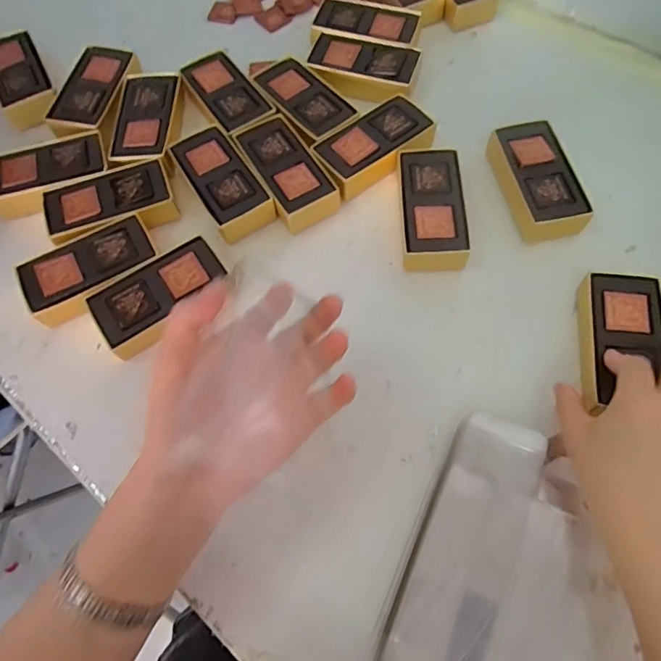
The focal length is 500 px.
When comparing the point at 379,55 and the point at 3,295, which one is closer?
the point at 3,295

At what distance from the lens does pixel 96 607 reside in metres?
0.269

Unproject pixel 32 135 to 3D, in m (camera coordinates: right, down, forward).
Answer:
(-0.311, -0.203, 0.525)

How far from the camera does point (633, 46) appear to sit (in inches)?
21.75

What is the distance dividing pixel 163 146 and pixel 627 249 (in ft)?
1.456

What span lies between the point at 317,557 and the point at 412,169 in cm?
33.8

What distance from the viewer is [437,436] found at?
1.291 feet

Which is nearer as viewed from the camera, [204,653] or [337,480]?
[337,480]

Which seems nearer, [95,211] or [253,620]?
[253,620]

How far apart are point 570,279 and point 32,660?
1.505ft

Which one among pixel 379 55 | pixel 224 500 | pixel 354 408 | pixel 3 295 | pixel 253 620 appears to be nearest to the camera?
pixel 224 500

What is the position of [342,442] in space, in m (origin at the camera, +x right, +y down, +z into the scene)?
(0.009, 0.087, 0.392)

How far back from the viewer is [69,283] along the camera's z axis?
427 mm

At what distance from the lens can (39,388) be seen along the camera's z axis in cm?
42.6

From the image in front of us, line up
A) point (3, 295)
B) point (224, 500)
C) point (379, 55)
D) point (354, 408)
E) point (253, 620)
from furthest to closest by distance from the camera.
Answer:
point (379, 55) > point (3, 295) > point (354, 408) > point (253, 620) > point (224, 500)

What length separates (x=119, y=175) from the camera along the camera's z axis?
475 millimetres

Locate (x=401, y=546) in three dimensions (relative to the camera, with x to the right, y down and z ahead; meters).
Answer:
(0.051, 0.155, 0.362)

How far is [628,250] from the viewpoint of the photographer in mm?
453

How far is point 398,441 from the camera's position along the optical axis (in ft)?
1.298

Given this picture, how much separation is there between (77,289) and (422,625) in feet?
1.214

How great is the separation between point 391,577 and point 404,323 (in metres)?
0.199

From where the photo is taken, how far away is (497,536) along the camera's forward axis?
342 millimetres

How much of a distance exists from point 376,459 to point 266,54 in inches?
18.96
